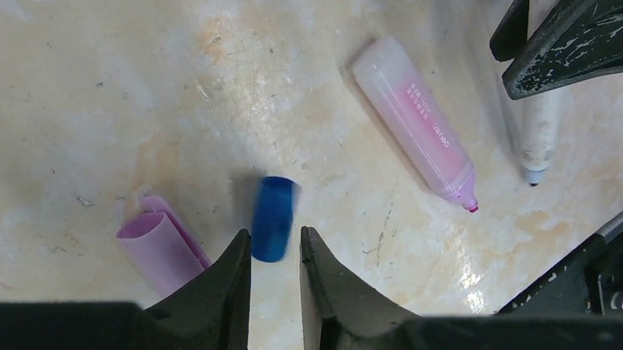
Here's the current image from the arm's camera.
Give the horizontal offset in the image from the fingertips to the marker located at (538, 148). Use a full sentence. The lateral offset of the marker located at (538, 148) from the gripper fingertips is 128 mm to the right.
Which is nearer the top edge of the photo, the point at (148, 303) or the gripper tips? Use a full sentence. The gripper tips are nearer the top of the photo than the point at (148, 303).
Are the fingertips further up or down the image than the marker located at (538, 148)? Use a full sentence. The fingertips are further down in the image.
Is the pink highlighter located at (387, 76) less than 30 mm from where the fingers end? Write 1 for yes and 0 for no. 0
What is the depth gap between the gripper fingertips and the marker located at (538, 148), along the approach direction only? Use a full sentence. The forward distance from the fingertips along the gripper's pointing direction to the marker located at (538, 148) is 61 mm.
